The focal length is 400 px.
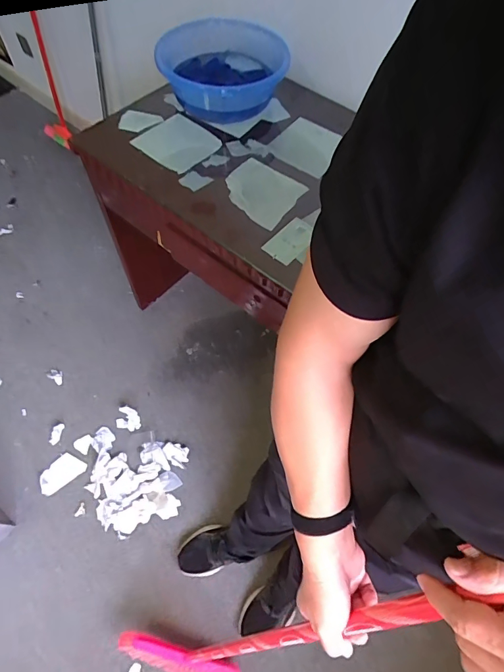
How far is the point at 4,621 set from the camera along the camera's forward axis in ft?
3.66

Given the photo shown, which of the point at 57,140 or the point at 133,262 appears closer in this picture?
the point at 133,262

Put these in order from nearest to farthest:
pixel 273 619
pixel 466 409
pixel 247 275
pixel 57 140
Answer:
pixel 466 409 → pixel 247 275 → pixel 273 619 → pixel 57 140

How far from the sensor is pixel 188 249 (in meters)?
1.03

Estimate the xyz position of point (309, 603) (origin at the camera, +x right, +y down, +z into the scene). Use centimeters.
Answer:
(6.5, 30.4, 44.8)

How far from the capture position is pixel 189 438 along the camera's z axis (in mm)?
1370

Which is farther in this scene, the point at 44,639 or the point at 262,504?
the point at 44,639

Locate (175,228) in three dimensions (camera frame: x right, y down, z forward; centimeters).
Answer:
(-19.1, -26.8, 98.7)

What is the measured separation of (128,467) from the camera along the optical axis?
4.252 feet

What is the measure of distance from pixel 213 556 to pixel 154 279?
1039 mm

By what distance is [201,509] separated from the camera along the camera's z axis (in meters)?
1.26

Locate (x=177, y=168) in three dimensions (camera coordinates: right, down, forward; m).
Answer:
(-0.179, -0.406, 0.954)

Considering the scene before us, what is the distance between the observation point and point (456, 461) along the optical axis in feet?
0.93

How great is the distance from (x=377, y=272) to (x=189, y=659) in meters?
1.09

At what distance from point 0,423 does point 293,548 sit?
107.3 centimetres

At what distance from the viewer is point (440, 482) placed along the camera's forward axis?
0.31 meters

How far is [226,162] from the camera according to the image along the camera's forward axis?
0.96 meters

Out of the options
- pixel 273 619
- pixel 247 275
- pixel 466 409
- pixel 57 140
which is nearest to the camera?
pixel 466 409

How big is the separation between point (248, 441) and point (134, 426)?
1.303ft

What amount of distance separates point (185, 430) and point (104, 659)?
0.65m

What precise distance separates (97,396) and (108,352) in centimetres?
18.6

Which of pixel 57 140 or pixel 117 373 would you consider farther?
pixel 57 140

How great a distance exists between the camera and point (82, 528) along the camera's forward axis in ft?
3.98
